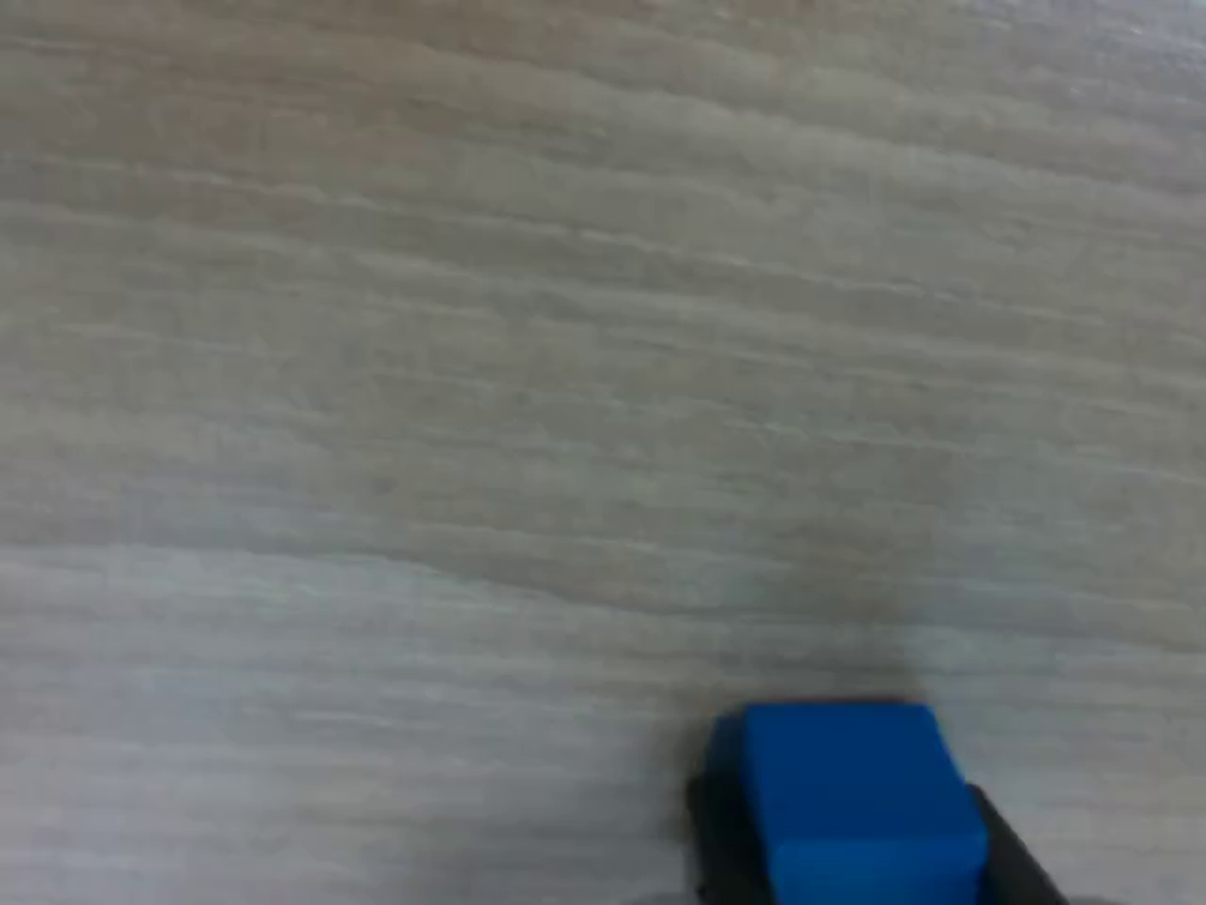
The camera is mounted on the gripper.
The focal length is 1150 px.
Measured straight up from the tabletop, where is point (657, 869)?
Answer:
0.0 inches
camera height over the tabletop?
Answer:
4.9 inches
